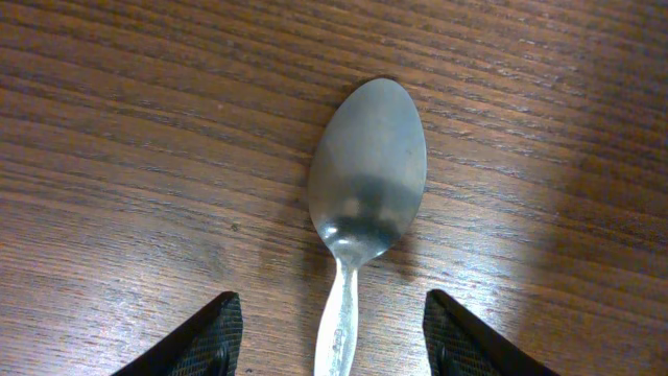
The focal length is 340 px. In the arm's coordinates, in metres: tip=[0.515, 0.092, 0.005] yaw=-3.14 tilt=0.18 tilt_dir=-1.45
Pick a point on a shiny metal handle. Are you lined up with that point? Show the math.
Shiny metal handle: pixel (337, 332)
Where the gripper would land: (331, 308)
Error right in the image: about 0.002 m
Error up in the image: about -0.008 m
Image right, in the arm's axes = (cos(yaw), sin(yaw)) = (cos(-3.14), sin(-3.14)) = (-1.000, -0.002)
Image up, in the arm's axes = (-sin(yaw), cos(yaw)) = (0.002, -1.000)
Move = error right * image right + error up * image up = 0.002 * (-1.000, -0.002) + (-0.008) * (0.002, -1.000) = (-0.002, 0.008) m
New position = tip + move = (0.515, 0.092) + (-0.002, 0.008) = (0.513, 0.100) m
Distance to move = sqrt((-0.002)^2 + 0.008^2) = 0.008 m
Lined up (within 0.02 m)? 0.008 < 0.02, so yes
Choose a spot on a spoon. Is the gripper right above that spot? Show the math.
Spoon: pixel (367, 177)
Where the gripper would land: (331, 308)
Error right in the image: about 0.008 m
Error up in the image: about 0.039 m
Image right, in the arm's axes = (cos(yaw), sin(yaw)) = (cos(-3.14), sin(-3.14)) = (-1.000, -0.002)
Image up, in the arm's axes = (-sin(yaw), cos(yaw)) = (0.002, -1.000)
Move = error right * image right + error up * image up = 0.008 * (-1.000, -0.002) + 0.039 * (0.002, -1.000) = (-0.008, -0.039) m
New position = tip + move = (0.515, 0.092) + (-0.008, -0.039) = (0.507, 0.053) m
Distance to move = sqrt((-0.008)^2 + (-0.039)^2) = 0.040 m
Lined up (within 0.02 m)? 0.040 >= 0.02, so no
